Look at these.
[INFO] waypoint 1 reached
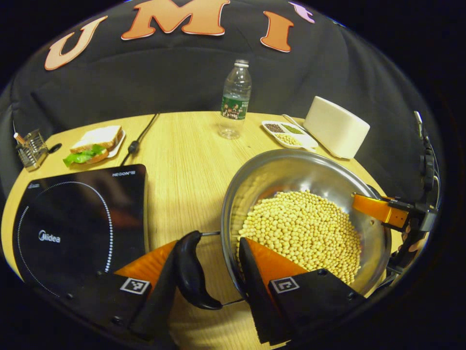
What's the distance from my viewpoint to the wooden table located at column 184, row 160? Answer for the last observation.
Estimated at 292 mm.
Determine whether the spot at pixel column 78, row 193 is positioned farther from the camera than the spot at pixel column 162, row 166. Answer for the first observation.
No
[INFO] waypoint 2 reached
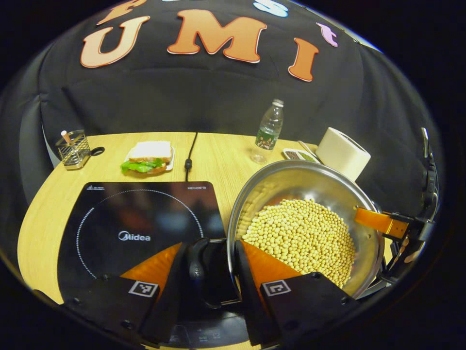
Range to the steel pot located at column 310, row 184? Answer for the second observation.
Close to 253 mm.
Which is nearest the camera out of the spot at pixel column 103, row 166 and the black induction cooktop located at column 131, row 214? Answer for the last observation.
The black induction cooktop located at column 131, row 214 is nearer.
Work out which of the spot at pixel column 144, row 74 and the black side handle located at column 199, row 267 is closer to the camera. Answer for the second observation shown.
The black side handle located at column 199, row 267, by the look of it.
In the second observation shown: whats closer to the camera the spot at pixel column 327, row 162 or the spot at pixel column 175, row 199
The spot at pixel column 175, row 199 is in front.
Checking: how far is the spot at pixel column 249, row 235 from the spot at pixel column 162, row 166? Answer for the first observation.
Looks like 204 mm.
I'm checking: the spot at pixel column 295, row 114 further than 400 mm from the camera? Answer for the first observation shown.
Yes
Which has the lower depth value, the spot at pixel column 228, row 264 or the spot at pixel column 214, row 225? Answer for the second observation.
It's the spot at pixel column 228, row 264.
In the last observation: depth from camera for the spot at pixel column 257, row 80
I'd estimate 552 mm.
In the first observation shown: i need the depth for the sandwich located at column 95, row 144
Roughly 214 mm.
